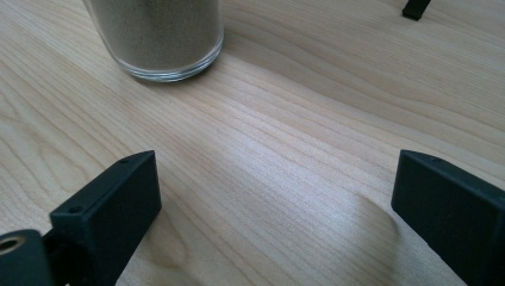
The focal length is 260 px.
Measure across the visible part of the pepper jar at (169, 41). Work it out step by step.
Real size ≈ 7.3 cm
Edge pixels: (103, 41), (223, 41)
Size in the image = 223 - 103 = 120 px
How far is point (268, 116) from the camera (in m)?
0.158
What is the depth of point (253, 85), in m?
0.173
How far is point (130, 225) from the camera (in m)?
0.075
